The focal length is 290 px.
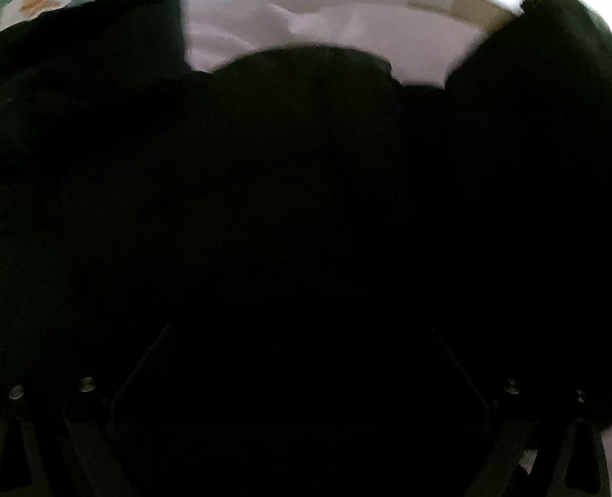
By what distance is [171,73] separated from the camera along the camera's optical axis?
13.6 centimetres

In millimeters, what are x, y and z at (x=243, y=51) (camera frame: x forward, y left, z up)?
(220, 57, 183)

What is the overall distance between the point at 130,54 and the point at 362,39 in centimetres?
18.7

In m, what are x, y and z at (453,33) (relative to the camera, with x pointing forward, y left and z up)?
(0.190, -0.142, 0.200)

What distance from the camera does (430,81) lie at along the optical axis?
159 mm

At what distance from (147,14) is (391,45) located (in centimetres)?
18.4

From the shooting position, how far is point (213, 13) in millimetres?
277

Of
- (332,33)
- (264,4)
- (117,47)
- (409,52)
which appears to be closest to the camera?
(117,47)

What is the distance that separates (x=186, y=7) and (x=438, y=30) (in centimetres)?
31.1

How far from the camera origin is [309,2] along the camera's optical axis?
0.298 metres

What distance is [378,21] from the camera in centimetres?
21.8

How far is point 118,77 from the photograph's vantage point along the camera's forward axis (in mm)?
120

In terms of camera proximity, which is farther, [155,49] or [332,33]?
[332,33]

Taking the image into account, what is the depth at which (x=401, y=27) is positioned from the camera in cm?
20.6

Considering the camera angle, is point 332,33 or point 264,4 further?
point 264,4

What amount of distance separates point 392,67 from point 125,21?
0.595ft

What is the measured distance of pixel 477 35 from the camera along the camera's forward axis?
18.7 centimetres

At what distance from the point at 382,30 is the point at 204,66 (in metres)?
0.167

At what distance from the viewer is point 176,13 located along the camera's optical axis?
117mm

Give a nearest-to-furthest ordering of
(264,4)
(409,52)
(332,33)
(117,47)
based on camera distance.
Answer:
(117,47)
(409,52)
(332,33)
(264,4)

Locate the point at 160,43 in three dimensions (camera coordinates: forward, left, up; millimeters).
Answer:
(121, 84, 119)

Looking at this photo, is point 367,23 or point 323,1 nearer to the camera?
point 367,23

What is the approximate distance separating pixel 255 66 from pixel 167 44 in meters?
0.058
